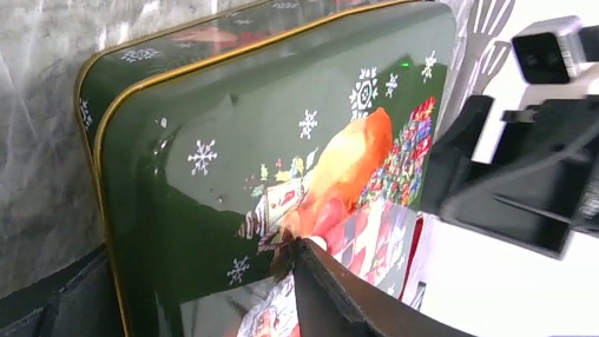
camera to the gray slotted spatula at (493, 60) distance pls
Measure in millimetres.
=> 715 mm.
